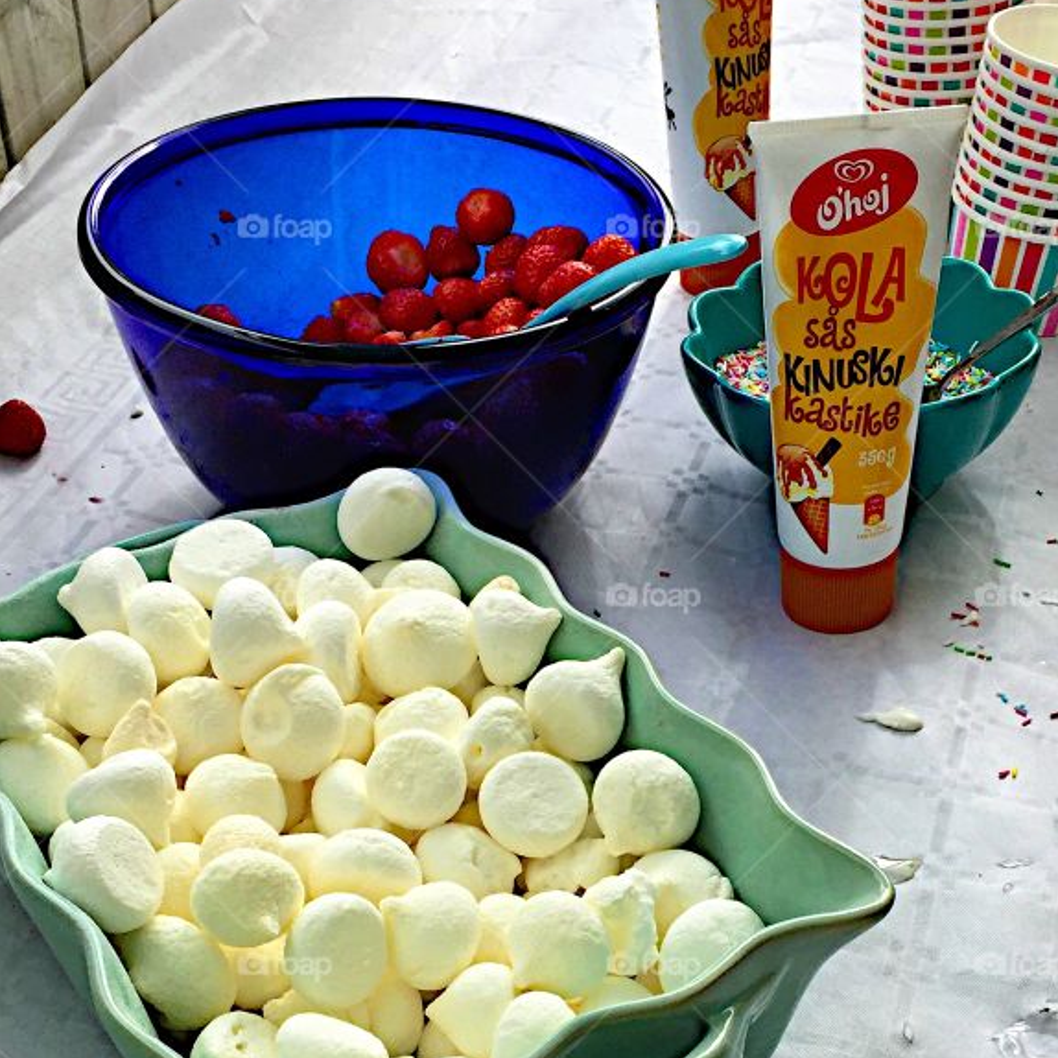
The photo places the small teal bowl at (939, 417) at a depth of 1.081 m.
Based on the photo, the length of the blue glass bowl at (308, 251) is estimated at 0.222 m.
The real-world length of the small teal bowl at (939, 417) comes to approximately 0.135 m.
